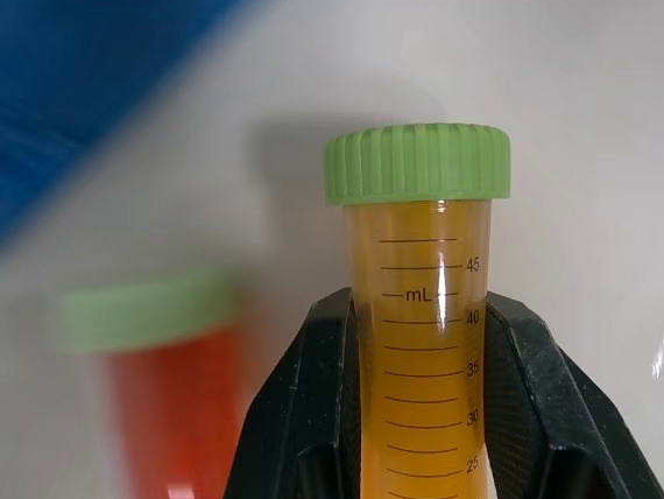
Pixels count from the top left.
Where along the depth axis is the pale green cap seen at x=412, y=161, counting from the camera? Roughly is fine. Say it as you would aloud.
seven centimetres
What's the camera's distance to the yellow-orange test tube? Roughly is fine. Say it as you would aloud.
eight centimetres
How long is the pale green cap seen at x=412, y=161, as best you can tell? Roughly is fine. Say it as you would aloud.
three centimetres
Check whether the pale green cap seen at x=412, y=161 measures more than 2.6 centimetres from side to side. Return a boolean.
false
